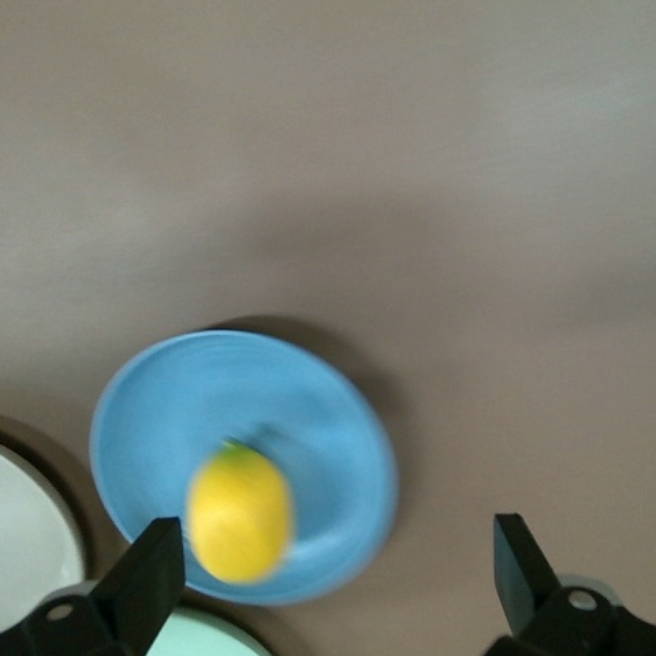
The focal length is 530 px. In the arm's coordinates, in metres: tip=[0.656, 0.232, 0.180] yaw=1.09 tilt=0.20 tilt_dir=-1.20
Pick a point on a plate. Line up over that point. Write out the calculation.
Plate: pixel (332, 412)
Spot straight below the gripper: (392, 350)
Gap right in the image: about -0.036 m
Gap up in the image: about -0.037 m
Image right, in the arm's axes = (cos(yaw), sin(yaw)) = (cos(1.09), sin(1.09)) = (0.462, 0.887)
Image up, in the arm's axes = (-sin(yaw), cos(yaw)) = (-0.887, 0.462)
Move = gap right * image right + gap up * image up = -0.036 * (0.462, 0.887) + (-0.037) * (-0.887, 0.462) = (0.016, -0.049) m
Goal = tip + move = (0.656, 0.232) + (0.016, -0.049) = (0.672, 0.183) m
Distance to move = sqrt(0.016^2 + (-0.049)^2) = 0.052 m
Already lined up (within 0.02 m)? 0.052 >= 0.02, so no
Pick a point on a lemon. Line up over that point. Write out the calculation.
Lemon: pixel (238, 513)
Spot straight below the gripper: (392, 350)
Gap right in the image: about -0.083 m
Gap up in the image: about -0.079 m
Image right, in the arm's axes = (cos(yaw), sin(yaw)) = (cos(1.09), sin(1.09)) = (0.462, 0.887)
Image up, in the arm's axes = (-sin(yaw), cos(yaw)) = (-0.887, 0.462)
Move = gap right * image right + gap up * image up = -0.083 * (0.462, 0.887) + (-0.079) * (-0.887, 0.462) = (0.032, -0.110) m
Goal = tip + move = (0.656, 0.232) + (0.032, -0.110) = (0.688, 0.122) m
Distance to move = sqrt(0.032^2 + (-0.110)^2) = 0.115 m
Already lined up (within 0.02 m)? 0.115 >= 0.02, so no
